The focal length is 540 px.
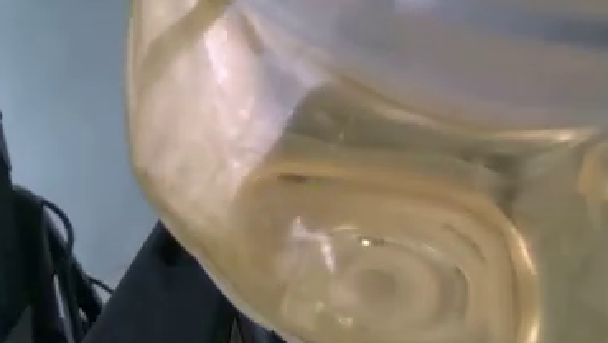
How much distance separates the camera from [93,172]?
1506 mm

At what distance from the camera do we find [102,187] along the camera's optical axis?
1474 mm

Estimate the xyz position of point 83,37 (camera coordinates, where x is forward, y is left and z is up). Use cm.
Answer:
(174.2, 68.6, 42.5)

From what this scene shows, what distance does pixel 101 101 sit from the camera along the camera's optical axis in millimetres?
1607

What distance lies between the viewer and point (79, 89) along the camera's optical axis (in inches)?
65.05

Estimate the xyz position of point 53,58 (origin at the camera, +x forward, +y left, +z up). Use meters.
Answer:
(1.737, 0.771, 0.355)

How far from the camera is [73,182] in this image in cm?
150.9

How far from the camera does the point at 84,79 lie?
166.3cm

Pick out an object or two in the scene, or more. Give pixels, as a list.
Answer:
- bottle (473, 213)

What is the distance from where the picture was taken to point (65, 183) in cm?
151.4

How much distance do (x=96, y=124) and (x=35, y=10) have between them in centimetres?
58.7

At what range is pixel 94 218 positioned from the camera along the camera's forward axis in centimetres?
144.0
